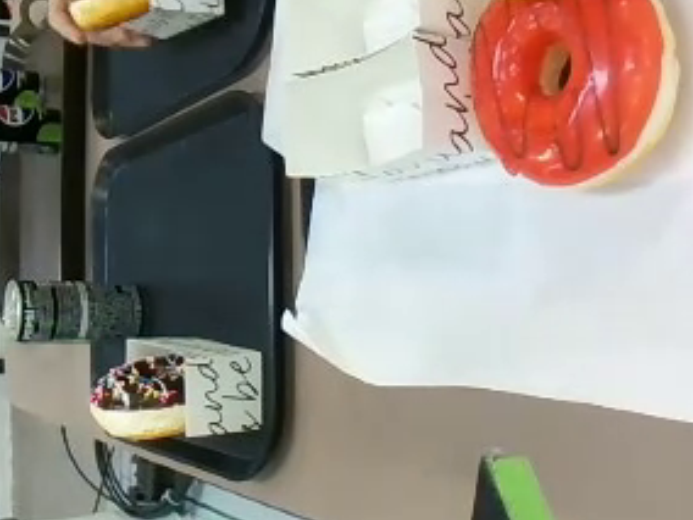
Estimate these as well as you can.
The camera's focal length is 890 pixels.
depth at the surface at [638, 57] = 11.5 in.
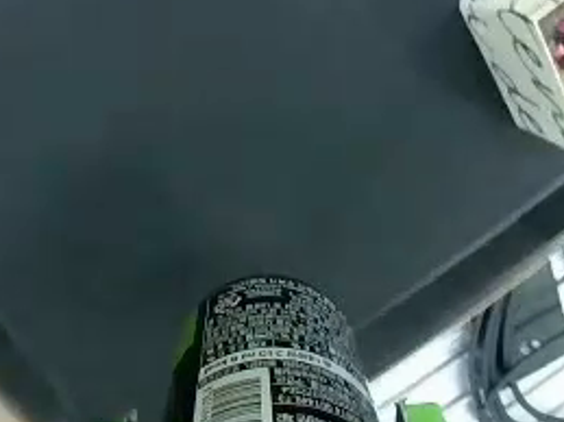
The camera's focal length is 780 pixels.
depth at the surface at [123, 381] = 11.0 in.
